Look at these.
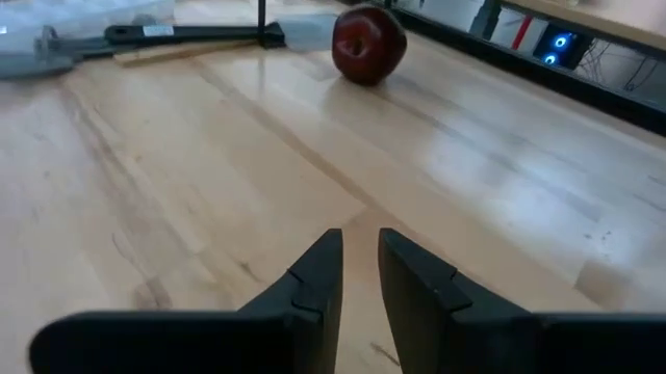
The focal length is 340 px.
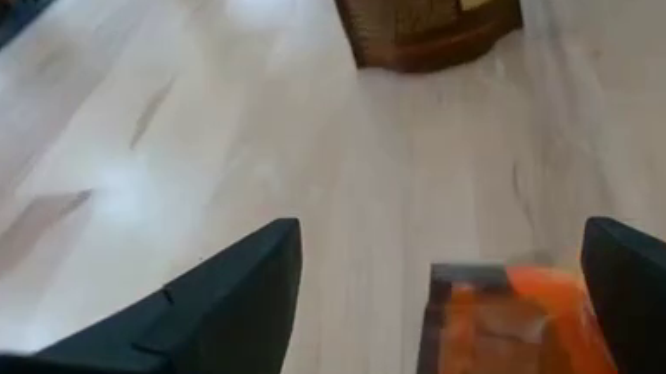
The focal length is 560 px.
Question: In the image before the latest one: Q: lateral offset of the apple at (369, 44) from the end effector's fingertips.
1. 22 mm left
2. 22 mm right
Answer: 2

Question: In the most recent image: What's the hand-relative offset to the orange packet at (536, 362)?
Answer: 16 mm right; 18 mm down; 11 mm back

